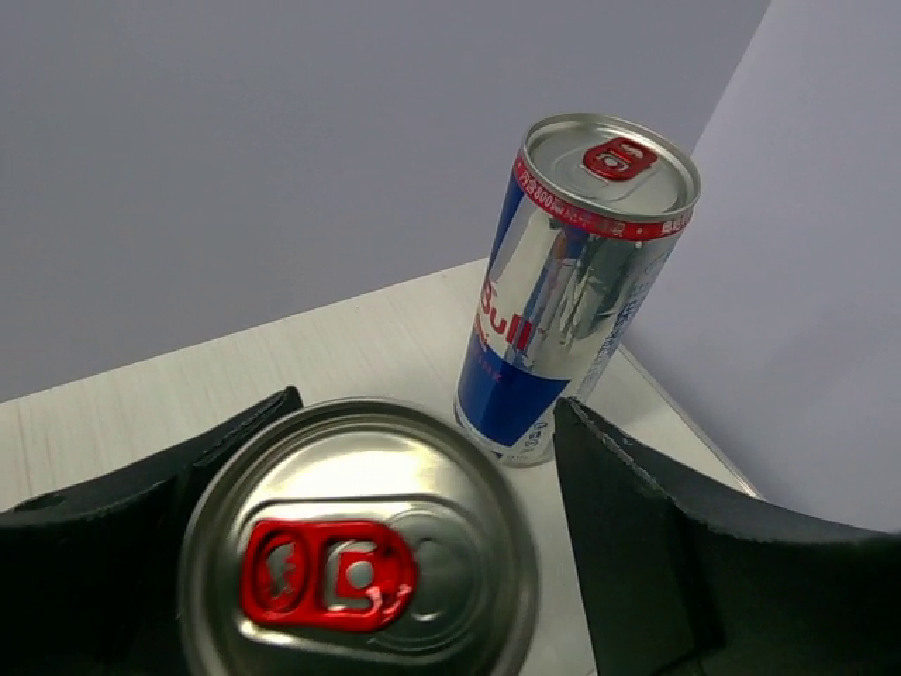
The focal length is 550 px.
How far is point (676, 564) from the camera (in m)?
0.07
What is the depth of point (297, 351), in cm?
26.4
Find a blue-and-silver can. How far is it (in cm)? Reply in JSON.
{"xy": [577, 282], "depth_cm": 16.2}
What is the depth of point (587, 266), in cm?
15.7
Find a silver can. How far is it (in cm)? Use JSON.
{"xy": [359, 564], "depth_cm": 9.2}
